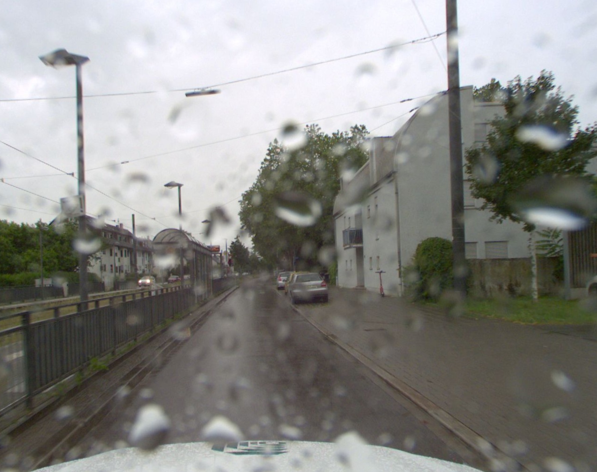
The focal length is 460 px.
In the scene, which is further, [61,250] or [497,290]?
[61,250]

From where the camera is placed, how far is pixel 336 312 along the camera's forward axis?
16096 mm

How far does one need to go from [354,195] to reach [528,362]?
23512 mm

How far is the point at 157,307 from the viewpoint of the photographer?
34.1 ft

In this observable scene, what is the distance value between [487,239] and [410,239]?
11.1 ft

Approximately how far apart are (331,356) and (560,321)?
240 inches

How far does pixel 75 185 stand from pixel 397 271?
17.7m

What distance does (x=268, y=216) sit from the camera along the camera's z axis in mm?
44672

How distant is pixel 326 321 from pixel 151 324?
18.7 feet

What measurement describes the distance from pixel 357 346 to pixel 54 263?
41.8 meters

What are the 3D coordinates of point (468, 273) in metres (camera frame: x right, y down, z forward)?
(6.00, 1.40, 17.30)

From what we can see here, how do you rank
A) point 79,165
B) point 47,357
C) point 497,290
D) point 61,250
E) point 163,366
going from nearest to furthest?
point 47,357, point 79,165, point 163,366, point 497,290, point 61,250

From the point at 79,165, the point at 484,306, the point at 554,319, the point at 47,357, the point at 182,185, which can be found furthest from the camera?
the point at 182,185

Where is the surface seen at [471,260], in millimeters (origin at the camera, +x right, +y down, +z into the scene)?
(6122, 925, 17373)

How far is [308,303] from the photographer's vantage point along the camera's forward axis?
2066cm

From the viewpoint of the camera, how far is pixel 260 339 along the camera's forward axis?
1021 cm

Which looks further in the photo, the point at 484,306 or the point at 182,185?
the point at 182,185

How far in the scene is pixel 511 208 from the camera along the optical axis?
13.7m

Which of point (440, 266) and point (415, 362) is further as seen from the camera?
point (440, 266)

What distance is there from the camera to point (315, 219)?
137ft

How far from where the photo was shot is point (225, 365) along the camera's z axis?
23.4 feet

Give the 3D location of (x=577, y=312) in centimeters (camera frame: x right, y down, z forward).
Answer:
(668, 189, 1189)

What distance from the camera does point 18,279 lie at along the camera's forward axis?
35208mm
